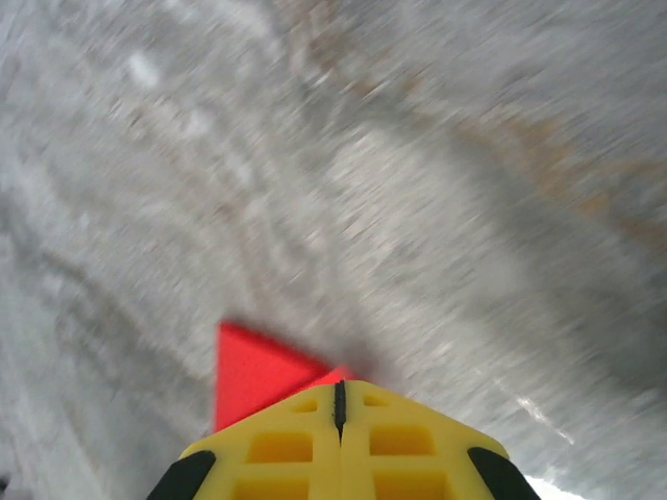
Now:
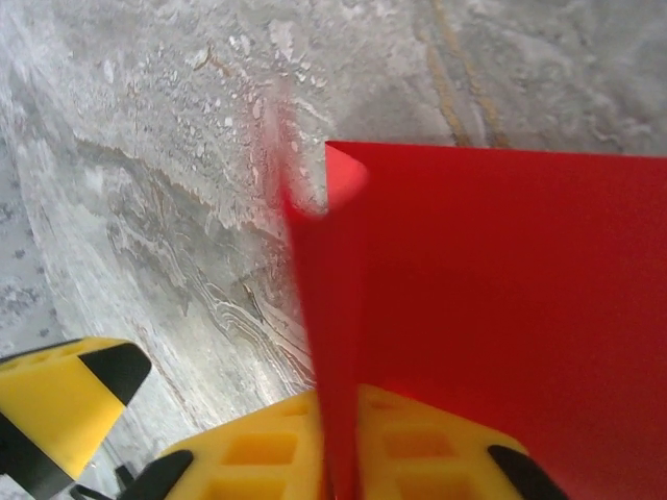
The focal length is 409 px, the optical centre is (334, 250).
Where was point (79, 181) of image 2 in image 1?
[37, 279]
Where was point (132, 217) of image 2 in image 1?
[82, 319]
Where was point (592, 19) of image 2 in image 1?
[300, 309]
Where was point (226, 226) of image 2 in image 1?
[152, 345]
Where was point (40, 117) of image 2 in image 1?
[10, 219]
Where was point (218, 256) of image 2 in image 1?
[143, 363]
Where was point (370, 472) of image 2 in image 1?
on the gripper
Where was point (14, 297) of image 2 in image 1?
out of view
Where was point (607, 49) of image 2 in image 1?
[304, 321]
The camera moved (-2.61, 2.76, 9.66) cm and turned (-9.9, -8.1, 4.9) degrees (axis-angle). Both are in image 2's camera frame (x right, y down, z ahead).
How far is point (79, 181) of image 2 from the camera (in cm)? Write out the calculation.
In image 1: (37, 279)
Lens distortion: small
With the camera's turn undone = (37, 279) rotated by (9.9, 8.1, -4.9) degrees = (118, 229)
Parallax in y = 229 - 181 = 48 px
Pixels from centre = 229 - 250 = -21 px
Depth = (focal length × move down - pixels from centre × move ahead) / parallax = (409 × 2.76 - (-21) × 9.66) / 48 = (1128.84 - (-202.86)) / 48 = 1331.7 / 48 = 27.7 cm
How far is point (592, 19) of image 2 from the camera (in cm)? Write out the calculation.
In image 1: (300, 309)
Lens distortion: small
With the camera's turn undone = (300, 309) rotated by (9.9, 8.1, -4.9) degrees = (360, 238)
Parallax in x = 360 - 592 = -232 px
Pixels from centre = 360 - 334 = 26 px
Depth = (focal length × move right - pixels from centre × move ahead) / parallax = (409 × (-2.61) - 26 × 9.66) / (-232) = (-1067.49 - 251.16) / (-232) = -1318.65 / (-232) = 5.7 cm
